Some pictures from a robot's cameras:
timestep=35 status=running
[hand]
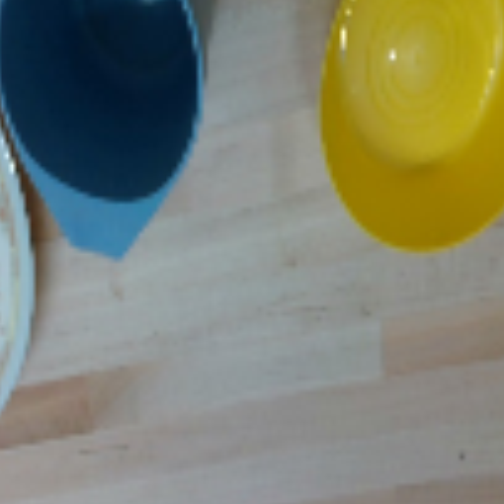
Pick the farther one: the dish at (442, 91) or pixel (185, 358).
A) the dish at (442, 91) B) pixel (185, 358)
B
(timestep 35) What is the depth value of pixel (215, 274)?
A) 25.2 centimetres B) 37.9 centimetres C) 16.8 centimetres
B
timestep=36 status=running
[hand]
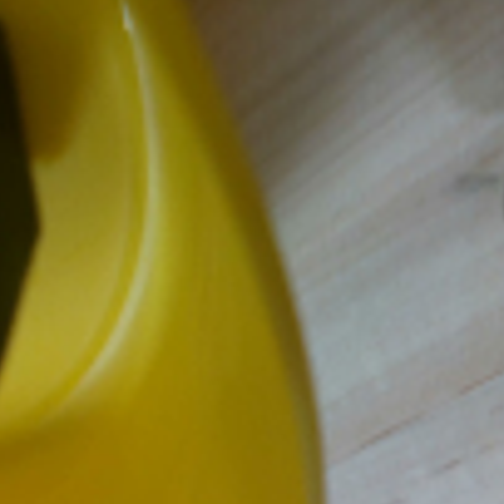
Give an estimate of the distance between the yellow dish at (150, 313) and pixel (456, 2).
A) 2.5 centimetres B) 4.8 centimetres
B
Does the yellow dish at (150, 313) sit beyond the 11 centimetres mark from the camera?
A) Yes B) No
B
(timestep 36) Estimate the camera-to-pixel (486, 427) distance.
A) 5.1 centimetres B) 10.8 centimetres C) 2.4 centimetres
B
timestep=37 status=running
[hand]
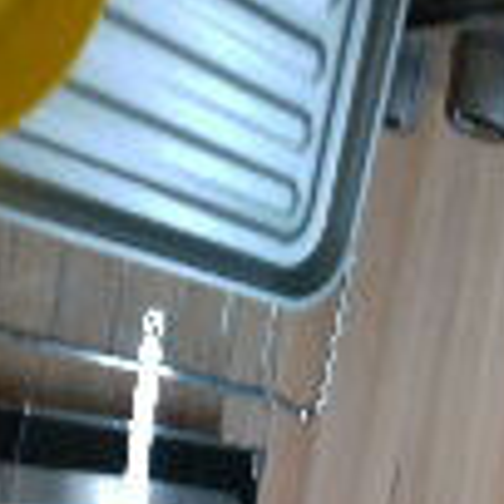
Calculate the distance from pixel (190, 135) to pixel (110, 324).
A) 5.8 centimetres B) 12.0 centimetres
B
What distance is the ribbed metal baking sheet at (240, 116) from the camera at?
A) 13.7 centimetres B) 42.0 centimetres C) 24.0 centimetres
C
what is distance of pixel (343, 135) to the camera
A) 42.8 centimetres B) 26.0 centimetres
B
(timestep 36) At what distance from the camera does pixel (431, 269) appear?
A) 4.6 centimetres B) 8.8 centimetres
B
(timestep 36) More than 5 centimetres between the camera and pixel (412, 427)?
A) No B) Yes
B
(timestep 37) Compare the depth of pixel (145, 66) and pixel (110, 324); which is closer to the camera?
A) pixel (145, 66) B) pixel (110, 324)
A
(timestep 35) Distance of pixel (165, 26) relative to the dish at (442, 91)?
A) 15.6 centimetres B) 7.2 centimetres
A
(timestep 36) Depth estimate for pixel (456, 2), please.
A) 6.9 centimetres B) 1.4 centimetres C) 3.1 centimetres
A
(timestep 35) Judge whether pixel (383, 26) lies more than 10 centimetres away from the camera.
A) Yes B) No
A
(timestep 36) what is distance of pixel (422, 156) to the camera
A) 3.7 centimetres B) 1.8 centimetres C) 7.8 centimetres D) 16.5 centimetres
C
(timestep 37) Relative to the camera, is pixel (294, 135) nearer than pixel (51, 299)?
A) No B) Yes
B
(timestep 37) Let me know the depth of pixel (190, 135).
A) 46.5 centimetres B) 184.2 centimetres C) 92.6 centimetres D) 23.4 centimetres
D
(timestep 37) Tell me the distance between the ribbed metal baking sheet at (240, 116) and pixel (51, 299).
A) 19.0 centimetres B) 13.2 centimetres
B
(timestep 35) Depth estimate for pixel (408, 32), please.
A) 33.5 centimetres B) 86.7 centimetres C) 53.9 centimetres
A
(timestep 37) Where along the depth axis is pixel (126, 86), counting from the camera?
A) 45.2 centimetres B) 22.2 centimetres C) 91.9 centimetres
B
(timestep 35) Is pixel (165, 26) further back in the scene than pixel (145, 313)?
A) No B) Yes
A
